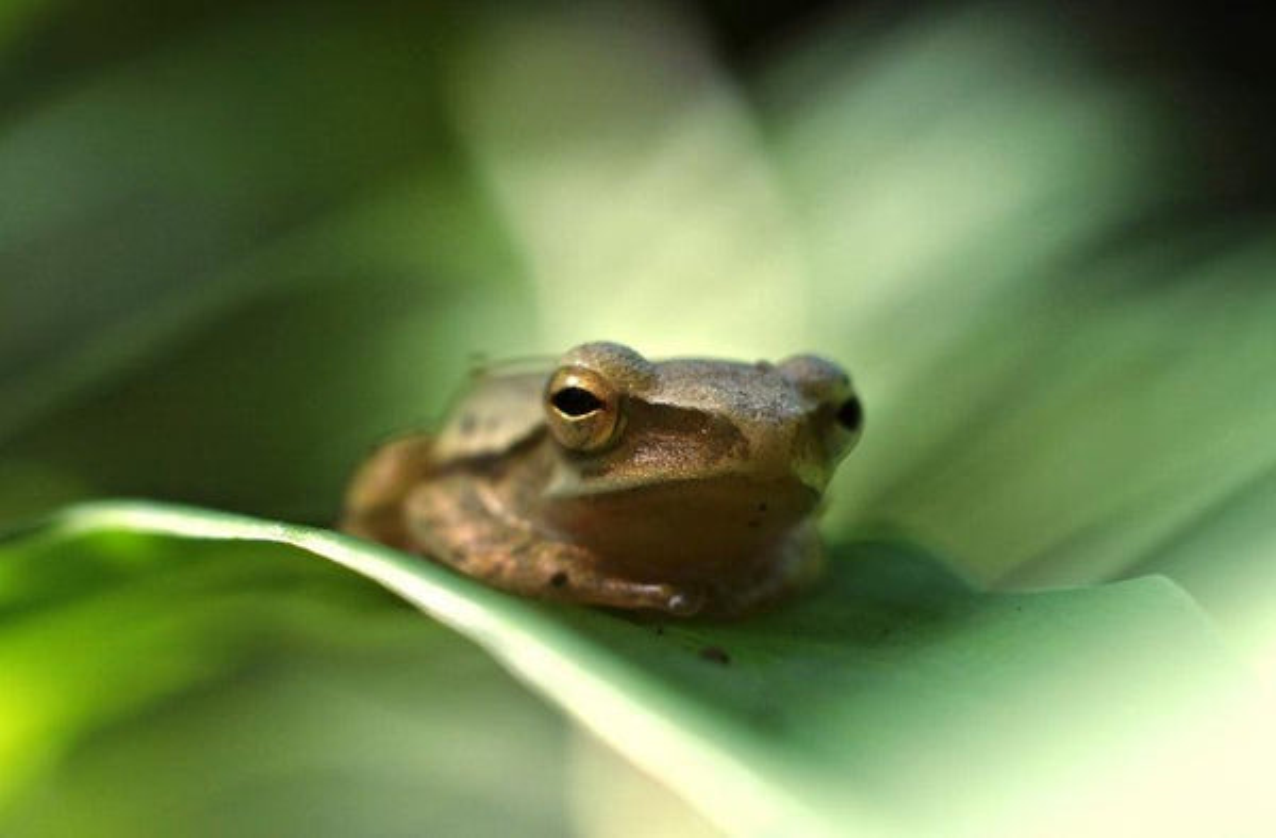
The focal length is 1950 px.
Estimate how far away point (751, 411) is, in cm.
10.0
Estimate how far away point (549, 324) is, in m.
0.14
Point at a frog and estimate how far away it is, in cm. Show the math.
Location: (622, 481)
Opposite edges: (345, 498), (855, 443)
Apparent size = sqrt((855 - 345)^2 + (498 - 443)^2) = 513 px
True size ≈ 2.8 cm
Distance from the camera = focal length * true size / apparent size = 1950 * 2.8 / 513 = 10.6 cm
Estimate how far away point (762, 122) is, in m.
0.15
